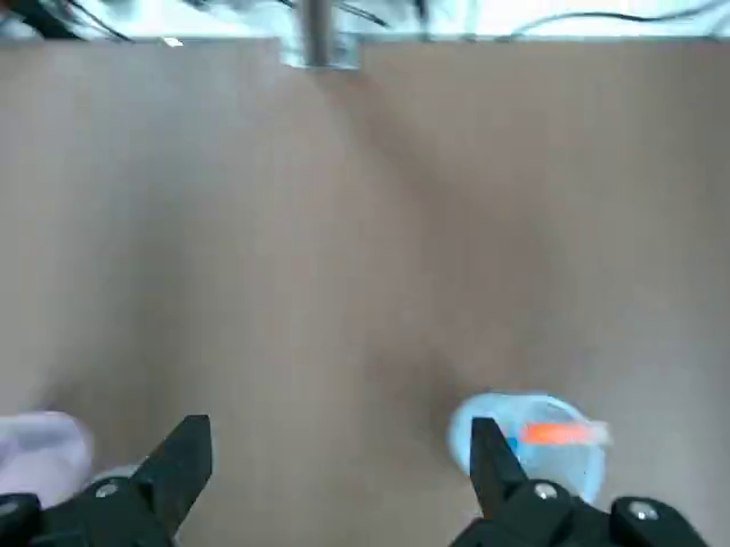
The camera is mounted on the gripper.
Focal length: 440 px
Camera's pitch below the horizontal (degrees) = 78
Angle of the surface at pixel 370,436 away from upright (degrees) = 90
